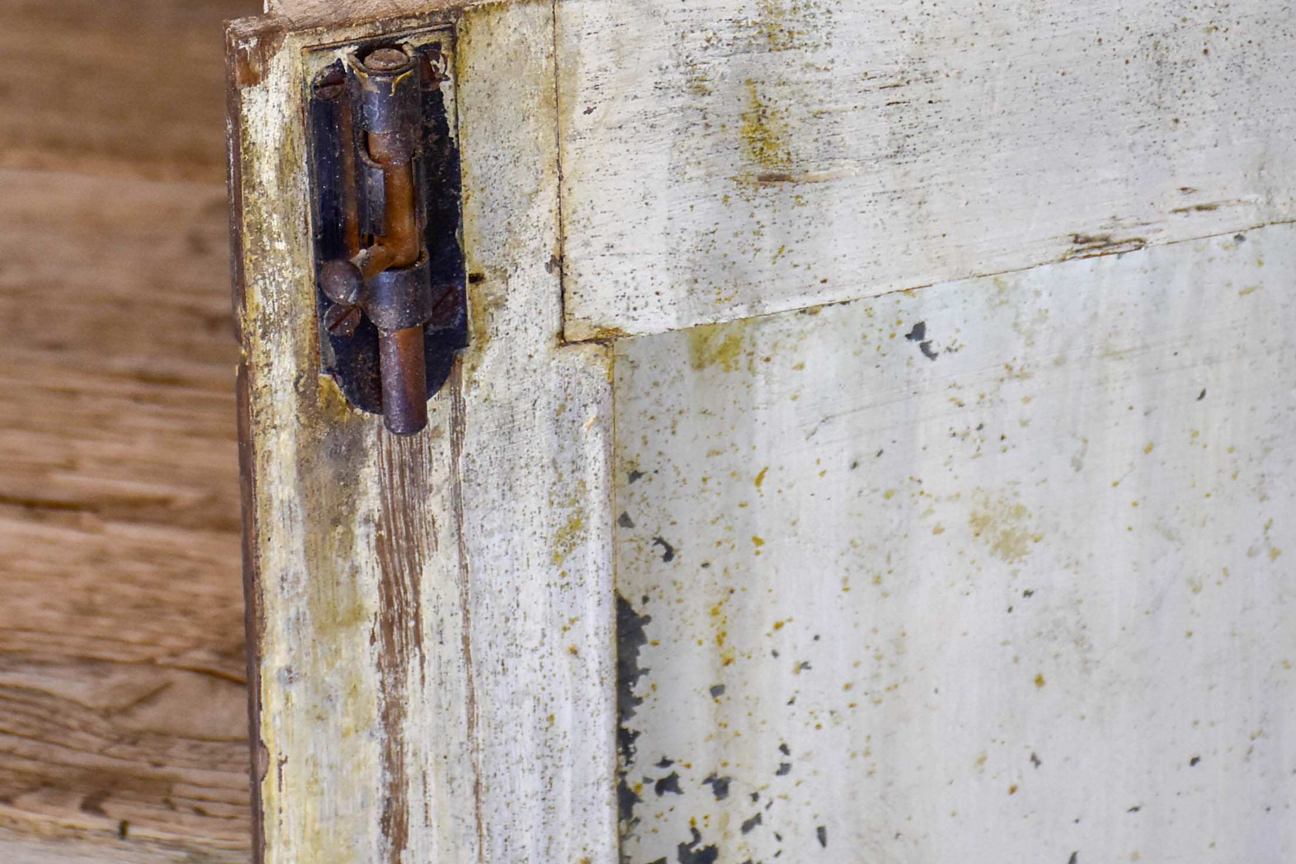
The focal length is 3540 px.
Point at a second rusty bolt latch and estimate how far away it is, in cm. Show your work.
Position in the image: (389, 231)
Edges: (380, 47), (402, 433)
Size in pixels = √((402 − 380)² + (433 − 47)²) = 387 px
Physical size ≈ 8.4 cm
Distance = focal length × physical size / size in pixels = 3540 × 8.4 / 387 = 76.8 cm
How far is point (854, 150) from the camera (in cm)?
81.8
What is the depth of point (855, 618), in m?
0.871
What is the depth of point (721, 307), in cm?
82.0
